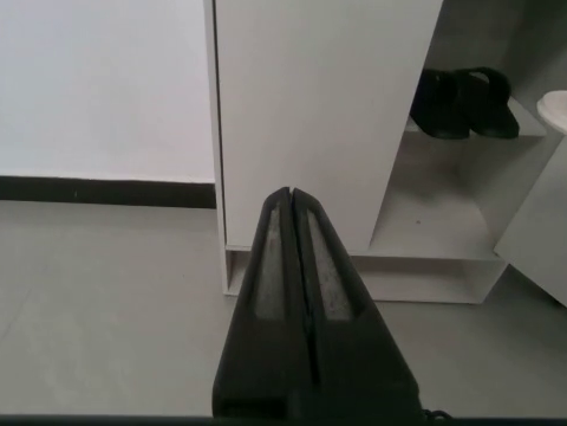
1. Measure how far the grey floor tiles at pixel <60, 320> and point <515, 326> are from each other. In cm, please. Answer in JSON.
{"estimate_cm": 97.5}
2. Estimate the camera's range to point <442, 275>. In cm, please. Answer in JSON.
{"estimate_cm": 91.8}
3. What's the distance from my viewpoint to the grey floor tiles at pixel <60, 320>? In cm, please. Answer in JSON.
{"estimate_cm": 78.5}
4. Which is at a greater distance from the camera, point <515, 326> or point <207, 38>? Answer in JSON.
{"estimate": "point <515, 326>"}
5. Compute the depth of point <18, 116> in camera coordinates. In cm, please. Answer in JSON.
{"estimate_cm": 88.5}
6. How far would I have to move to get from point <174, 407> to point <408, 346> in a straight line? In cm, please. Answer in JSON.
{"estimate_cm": 47.6}
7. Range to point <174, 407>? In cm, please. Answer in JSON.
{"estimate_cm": 67.8}
